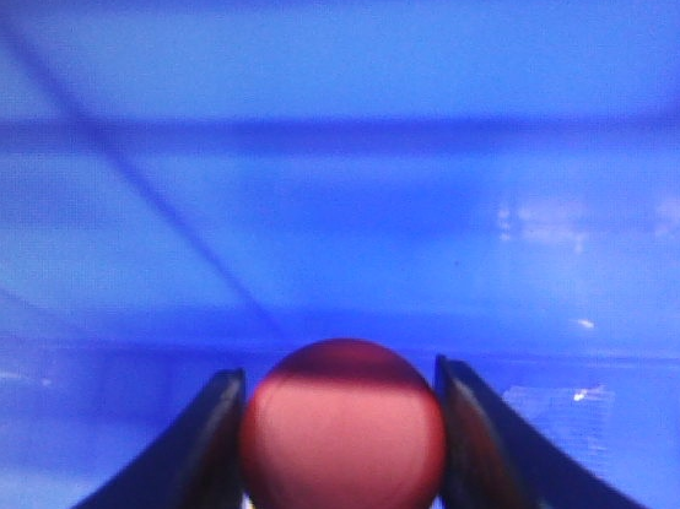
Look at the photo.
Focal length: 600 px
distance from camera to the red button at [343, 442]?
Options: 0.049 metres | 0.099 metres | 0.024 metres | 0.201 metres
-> 0.099 metres
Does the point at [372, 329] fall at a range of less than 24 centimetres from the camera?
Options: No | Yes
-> Yes
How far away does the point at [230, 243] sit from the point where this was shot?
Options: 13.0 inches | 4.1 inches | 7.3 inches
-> 4.1 inches
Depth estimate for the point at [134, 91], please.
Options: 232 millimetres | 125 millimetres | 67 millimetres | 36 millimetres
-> 67 millimetres
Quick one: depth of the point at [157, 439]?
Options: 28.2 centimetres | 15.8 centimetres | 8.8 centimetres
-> 8.8 centimetres
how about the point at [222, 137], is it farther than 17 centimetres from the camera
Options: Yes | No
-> No
